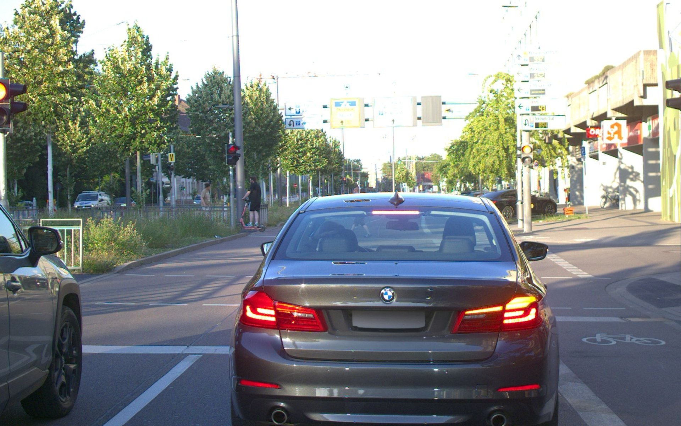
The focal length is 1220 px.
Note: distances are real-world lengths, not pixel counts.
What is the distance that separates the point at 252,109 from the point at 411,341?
1870 inches

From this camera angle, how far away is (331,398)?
608 centimetres

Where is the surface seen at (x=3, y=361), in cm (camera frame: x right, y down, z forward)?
(-174, 79, 629)

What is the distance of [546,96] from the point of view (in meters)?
42.3

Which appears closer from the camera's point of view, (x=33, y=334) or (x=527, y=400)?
(x=527, y=400)

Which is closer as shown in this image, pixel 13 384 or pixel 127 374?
pixel 13 384

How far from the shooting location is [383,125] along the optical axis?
7615 cm

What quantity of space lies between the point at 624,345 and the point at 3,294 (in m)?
7.27

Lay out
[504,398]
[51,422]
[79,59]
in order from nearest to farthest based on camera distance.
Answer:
[504,398], [51,422], [79,59]

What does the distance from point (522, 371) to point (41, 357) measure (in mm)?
2848

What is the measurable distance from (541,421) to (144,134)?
1228 inches

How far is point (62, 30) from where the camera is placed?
2757 centimetres

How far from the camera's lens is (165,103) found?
35686 millimetres

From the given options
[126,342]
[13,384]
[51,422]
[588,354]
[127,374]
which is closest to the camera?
[13,384]

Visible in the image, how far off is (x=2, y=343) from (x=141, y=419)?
6.44 ft

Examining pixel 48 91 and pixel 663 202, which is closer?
pixel 48 91

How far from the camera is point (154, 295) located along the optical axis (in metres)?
17.0

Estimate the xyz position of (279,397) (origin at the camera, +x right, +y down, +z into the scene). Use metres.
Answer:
(-0.30, 0.95, 6.17)

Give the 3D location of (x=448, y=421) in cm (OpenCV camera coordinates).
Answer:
(55, 105, 603)

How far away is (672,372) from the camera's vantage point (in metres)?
10.2

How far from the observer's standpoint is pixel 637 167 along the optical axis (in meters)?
63.4

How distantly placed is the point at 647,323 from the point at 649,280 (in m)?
6.20

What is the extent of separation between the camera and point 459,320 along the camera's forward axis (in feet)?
19.9
